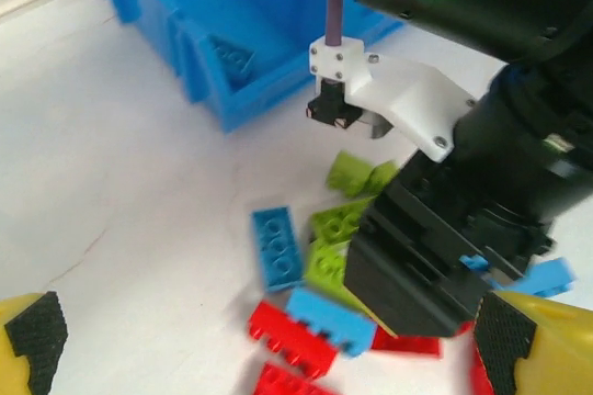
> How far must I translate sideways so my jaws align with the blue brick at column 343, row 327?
I'd say 5.6 centimetres right.
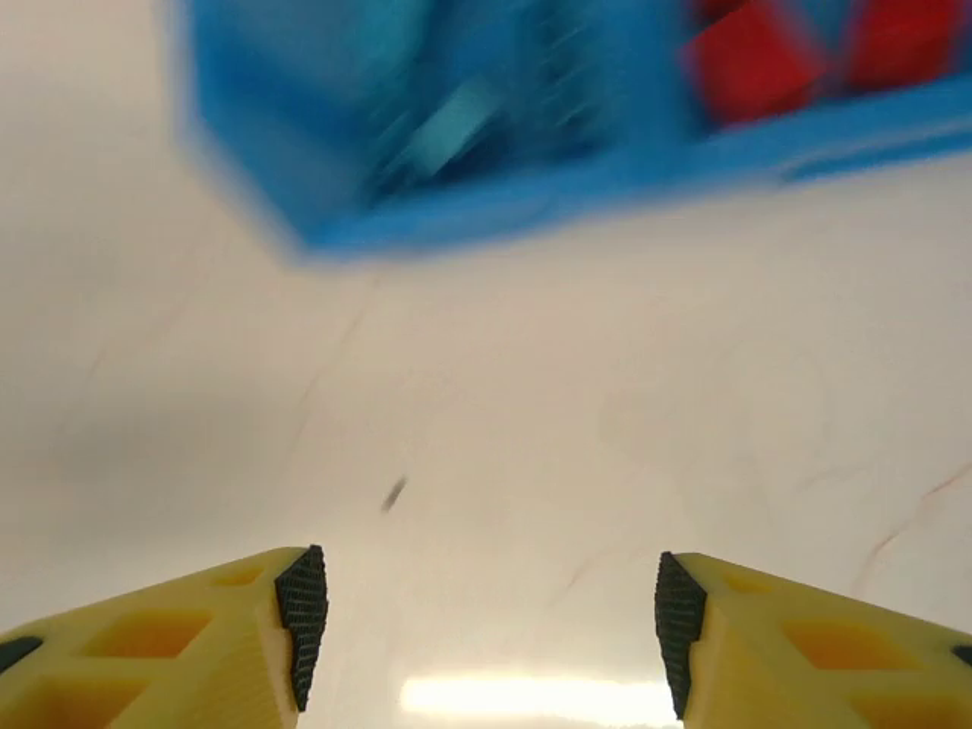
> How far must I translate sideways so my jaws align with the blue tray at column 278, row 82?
I'd say 8.9 centimetres left.
